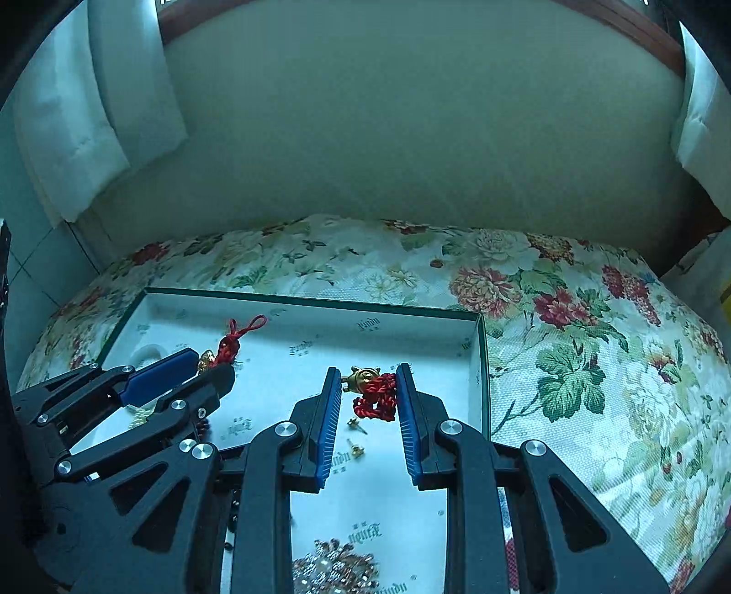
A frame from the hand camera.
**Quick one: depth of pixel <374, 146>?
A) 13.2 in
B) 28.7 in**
A

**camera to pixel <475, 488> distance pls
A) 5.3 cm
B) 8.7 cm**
A

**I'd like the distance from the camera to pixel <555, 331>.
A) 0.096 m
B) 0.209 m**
B

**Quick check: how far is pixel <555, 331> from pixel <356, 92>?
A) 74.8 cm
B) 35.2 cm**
B

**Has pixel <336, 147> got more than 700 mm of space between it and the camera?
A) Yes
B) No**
B

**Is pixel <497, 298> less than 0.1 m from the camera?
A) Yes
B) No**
B

